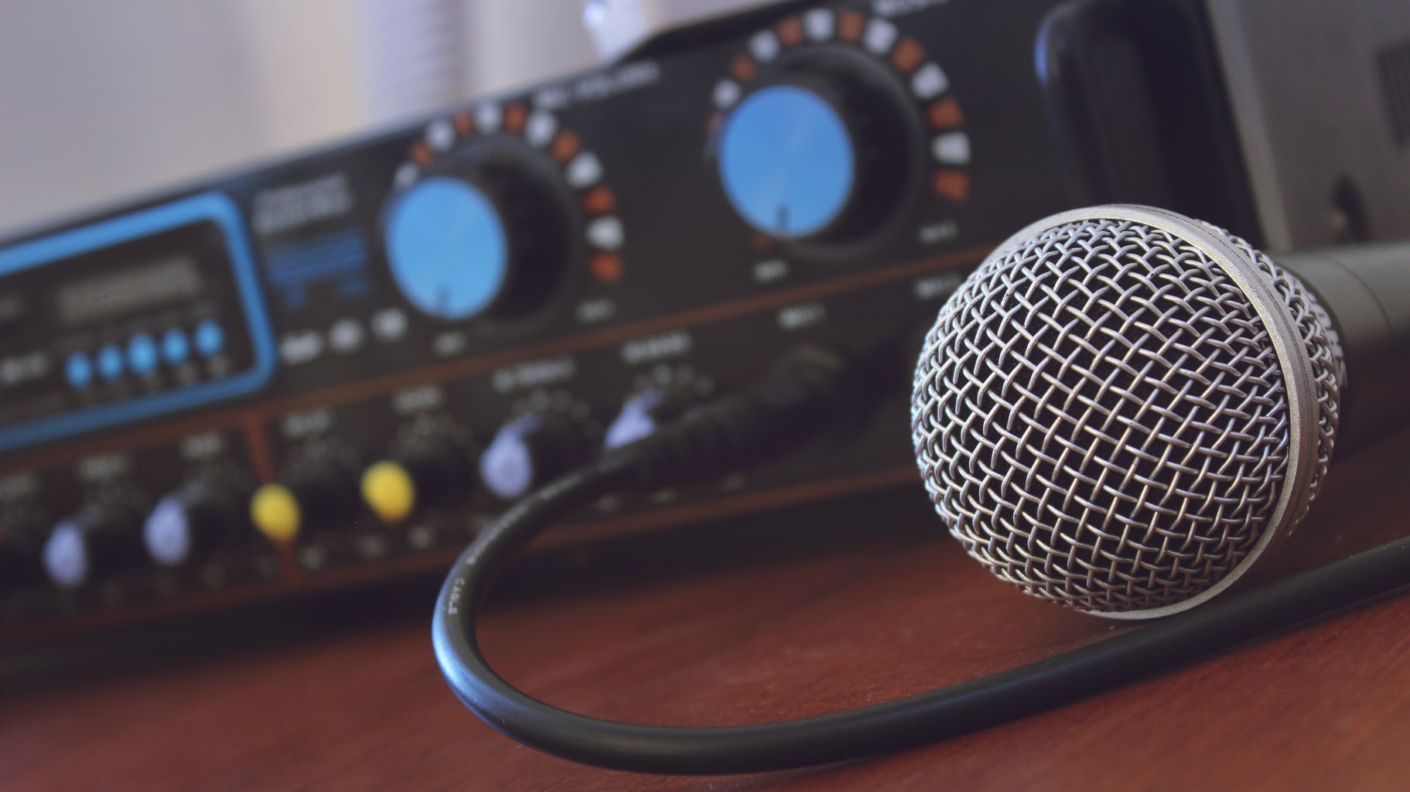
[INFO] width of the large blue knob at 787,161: 1.1 in.
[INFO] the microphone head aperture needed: 2.0 in.
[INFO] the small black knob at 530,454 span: 0.8 in.
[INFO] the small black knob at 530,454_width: 0.5 in.
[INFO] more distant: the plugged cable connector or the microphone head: The plugged cable connector.
